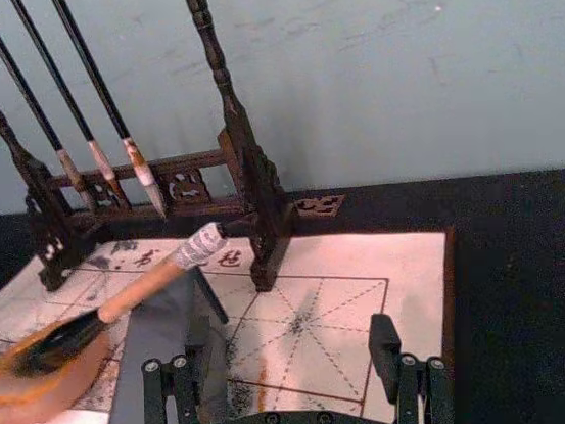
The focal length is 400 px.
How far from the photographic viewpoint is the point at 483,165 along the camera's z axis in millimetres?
377

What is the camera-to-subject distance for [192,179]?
1.163ft

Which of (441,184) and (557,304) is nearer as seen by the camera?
(557,304)

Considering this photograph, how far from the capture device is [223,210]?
0.355 metres

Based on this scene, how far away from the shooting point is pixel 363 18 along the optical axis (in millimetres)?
338

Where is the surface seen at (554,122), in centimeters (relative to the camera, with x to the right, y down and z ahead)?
(22.7, -7.5, 33.7)

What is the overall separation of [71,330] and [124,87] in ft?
1.003

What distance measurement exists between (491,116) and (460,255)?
0.447ft

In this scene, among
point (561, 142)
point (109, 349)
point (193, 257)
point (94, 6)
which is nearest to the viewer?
point (193, 257)

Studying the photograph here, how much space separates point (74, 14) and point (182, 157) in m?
0.238

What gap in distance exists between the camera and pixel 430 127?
0.372 m

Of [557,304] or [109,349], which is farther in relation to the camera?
[109,349]

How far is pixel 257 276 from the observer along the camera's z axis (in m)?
0.321

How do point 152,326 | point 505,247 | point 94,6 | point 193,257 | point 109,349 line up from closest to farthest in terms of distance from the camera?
1. point 193,257
2. point 152,326
3. point 505,247
4. point 109,349
5. point 94,6

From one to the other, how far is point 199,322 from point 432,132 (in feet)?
0.999

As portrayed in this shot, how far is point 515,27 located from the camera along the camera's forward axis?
30.7 centimetres

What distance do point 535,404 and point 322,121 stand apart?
11.29 inches

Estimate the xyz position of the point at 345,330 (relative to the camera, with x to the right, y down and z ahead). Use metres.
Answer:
(0.042, 0.078, 0.270)

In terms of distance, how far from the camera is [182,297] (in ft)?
0.801

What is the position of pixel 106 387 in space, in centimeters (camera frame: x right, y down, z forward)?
(-12.9, 12.9, 29.4)

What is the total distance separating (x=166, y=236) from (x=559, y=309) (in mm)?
363

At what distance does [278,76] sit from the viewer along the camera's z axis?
391 mm

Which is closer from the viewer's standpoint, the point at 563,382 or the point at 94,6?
the point at 563,382
